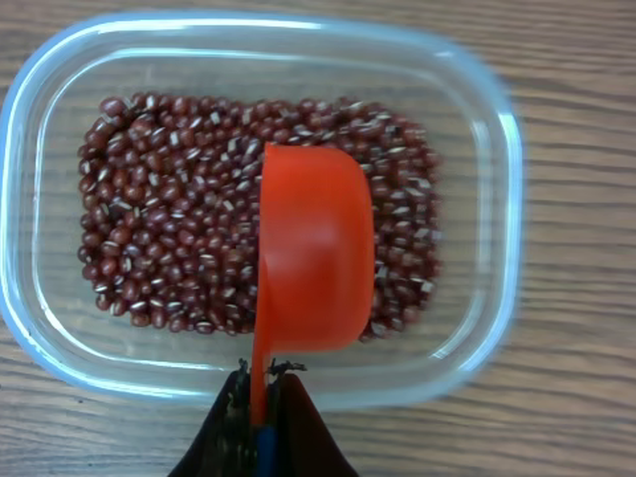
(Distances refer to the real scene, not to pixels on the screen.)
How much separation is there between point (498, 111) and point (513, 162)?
2.5 cm

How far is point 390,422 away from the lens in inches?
8.13

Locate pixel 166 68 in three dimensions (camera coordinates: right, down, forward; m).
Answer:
(-0.069, -0.077, 0.188)

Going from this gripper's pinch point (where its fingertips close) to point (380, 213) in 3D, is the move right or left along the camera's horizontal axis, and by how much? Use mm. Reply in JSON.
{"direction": "right", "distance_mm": 33}

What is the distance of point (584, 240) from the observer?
0.724ft

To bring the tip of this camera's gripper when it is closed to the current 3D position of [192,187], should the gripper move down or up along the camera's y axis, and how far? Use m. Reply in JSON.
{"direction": "up", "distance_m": 0.054}

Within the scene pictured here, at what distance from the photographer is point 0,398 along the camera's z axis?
181 mm

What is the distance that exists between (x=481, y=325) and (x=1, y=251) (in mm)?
224

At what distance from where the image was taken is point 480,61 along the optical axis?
0.214m

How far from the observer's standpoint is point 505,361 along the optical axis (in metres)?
0.215

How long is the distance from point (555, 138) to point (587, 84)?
31mm

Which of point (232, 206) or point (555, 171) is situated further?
point (555, 171)

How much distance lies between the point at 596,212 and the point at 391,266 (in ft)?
0.403

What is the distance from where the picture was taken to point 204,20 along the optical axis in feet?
0.632

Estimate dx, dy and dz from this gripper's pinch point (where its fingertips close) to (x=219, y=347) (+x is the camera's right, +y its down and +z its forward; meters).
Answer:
(-0.036, 0.016, 0.100)

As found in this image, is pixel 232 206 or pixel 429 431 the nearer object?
pixel 232 206

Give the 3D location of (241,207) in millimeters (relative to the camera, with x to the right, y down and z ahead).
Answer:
(-29, -12, 159)

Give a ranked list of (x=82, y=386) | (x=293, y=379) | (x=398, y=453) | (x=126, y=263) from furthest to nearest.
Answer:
(x=398, y=453) → (x=82, y=386) → (x=126, y=263) → (x=293, y=379)

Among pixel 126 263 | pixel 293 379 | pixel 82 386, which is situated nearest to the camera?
pixel 293 379

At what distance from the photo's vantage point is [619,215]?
0.732 ft

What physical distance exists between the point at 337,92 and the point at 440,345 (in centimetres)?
12.9

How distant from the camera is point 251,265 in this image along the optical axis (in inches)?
6.41

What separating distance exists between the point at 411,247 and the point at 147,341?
12.3 cm

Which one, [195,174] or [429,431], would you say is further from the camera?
[429,431]

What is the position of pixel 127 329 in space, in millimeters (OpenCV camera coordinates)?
(-87, 42, 189)

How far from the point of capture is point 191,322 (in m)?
0.163

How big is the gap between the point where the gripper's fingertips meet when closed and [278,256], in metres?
0.030
